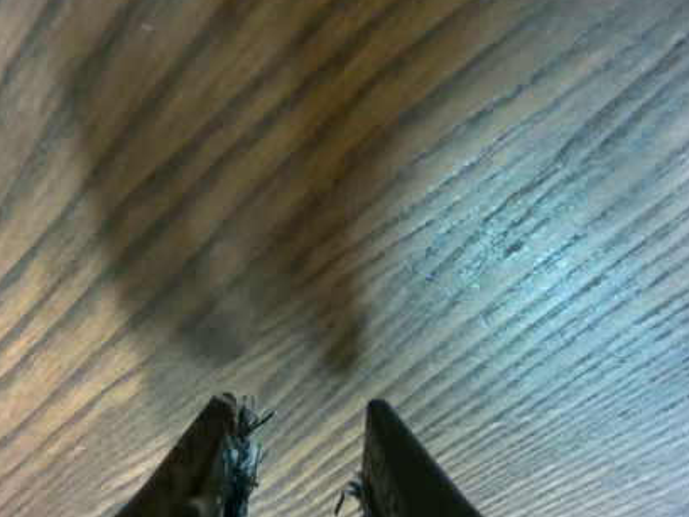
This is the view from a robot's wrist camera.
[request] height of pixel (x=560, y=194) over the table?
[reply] 0.0 inches.
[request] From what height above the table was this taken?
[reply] 3.0 inches.
